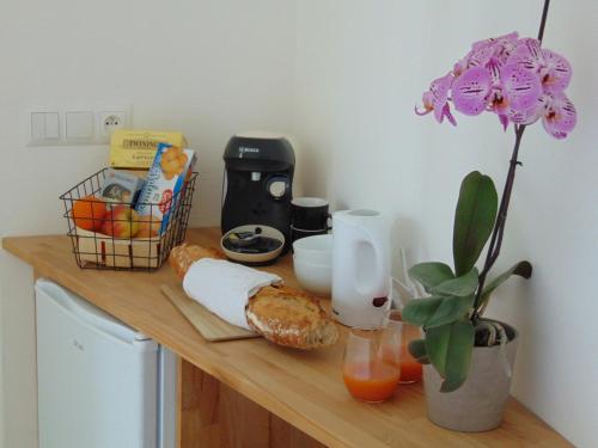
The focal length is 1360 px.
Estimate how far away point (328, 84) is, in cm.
297.6
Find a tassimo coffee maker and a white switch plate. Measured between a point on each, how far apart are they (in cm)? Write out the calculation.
Tassimo coffee maker: pixel (258, 182), depth ~ 289.7 cm
White switch plate: pixel (75, 123), depth ~ 294.7 cm
Difference across the image ~ 42.0 cm
Depth difference = 294.7 - 289.7 = 5.0 cm
Straight-line distance = sqrt(difference across the image**2 + depth difference**2) = sqrt(42.0**2 + 5.0**2) = 42.3 cm
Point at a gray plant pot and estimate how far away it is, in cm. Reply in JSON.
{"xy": [474, 391], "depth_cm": 208.9}
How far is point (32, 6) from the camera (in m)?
2.874
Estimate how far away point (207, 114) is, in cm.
311.0
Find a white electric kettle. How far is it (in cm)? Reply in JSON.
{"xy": [360, 268], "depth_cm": 248.0}
